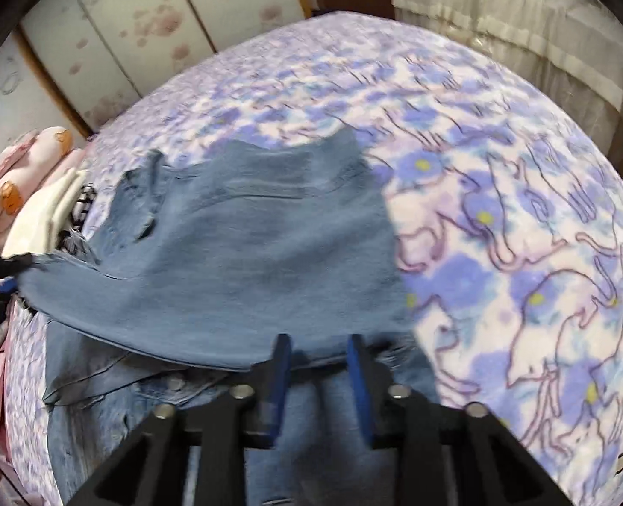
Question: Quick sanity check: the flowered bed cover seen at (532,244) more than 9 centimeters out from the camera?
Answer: yes

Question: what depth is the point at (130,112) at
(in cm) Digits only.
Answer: 99

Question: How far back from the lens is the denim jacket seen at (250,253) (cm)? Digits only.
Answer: 20

